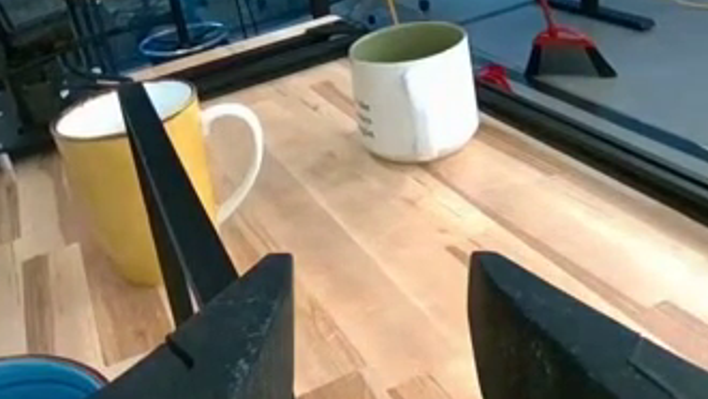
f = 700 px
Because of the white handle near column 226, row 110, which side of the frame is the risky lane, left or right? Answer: left
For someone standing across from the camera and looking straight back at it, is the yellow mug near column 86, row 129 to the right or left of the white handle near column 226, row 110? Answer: right
